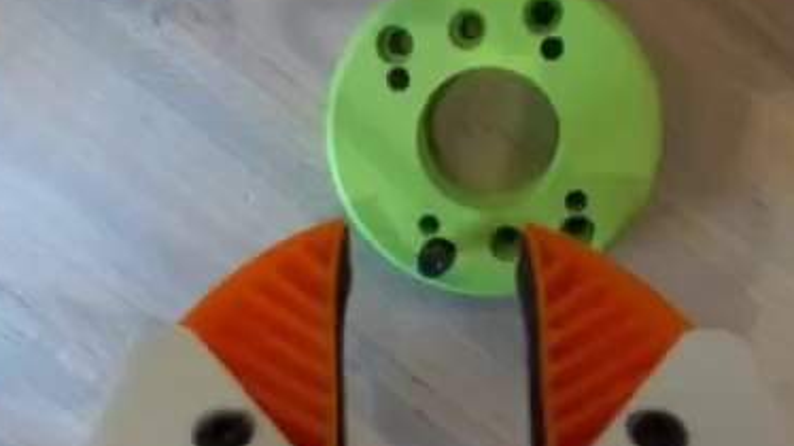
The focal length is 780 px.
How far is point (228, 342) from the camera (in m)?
0.164
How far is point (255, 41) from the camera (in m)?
0.234
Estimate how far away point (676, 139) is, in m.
0.224
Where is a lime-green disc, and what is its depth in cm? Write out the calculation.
Pixel: (504, 15)
Edge pixels: (342, 197), (640, 48)
Size in the image = sqrt((640 - 342)**2 + (197 - 48)**2) = 333 px
True size ~ 9.0 cm
Distance = focal length * true size / size in the image = 780 * 9.0 / 333 = 21.1 cm
